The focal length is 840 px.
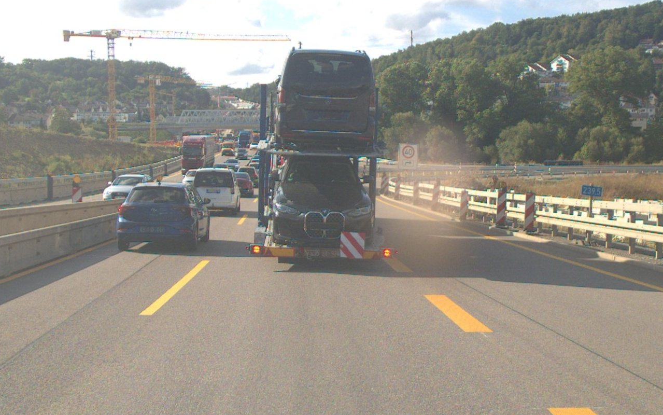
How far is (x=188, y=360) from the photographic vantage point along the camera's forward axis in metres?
7.29

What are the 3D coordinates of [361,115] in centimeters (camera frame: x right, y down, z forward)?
(54, -158, 1506)

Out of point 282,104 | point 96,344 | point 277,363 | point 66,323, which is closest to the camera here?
point 277,363

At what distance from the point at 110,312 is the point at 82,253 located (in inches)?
302

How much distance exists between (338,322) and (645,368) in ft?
11.0

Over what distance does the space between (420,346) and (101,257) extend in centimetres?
1018

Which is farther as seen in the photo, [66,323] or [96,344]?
[66,323]

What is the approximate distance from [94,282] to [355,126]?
17.2 ft

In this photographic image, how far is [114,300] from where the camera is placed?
11.0 m

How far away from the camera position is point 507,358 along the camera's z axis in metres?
7.39

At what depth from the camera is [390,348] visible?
7903 mm

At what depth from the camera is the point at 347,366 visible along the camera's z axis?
7.13 m

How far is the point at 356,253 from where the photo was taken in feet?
47.3

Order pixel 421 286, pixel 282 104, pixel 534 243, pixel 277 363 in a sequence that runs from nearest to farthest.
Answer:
1. pixel 277 363
2. pixel 421 286
3. pixel 282 104
4. pixel 534 243

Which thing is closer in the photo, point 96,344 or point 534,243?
point 96,344

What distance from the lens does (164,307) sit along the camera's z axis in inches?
407

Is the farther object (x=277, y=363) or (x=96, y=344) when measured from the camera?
(x=96, y=344)

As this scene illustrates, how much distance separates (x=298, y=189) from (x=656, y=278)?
633cm

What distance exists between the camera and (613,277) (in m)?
14.3

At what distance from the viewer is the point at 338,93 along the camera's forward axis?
48.9ft

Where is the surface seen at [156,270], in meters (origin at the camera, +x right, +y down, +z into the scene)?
(-3.06, 1.04, 14.69)

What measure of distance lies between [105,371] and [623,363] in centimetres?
445

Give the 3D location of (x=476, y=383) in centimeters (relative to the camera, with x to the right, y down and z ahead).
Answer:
(114, 131, 660)
